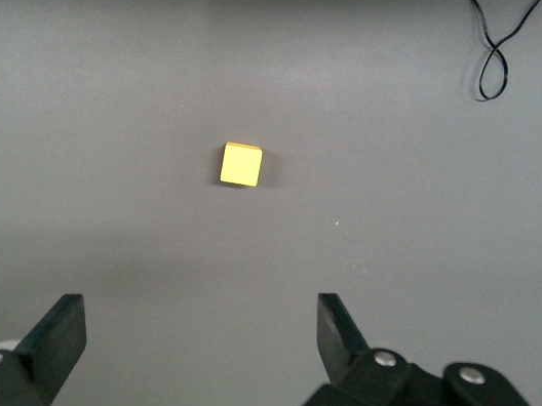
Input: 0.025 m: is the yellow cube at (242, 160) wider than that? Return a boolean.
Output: True
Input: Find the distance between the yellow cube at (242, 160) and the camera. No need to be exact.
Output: Approximately 54 cm.
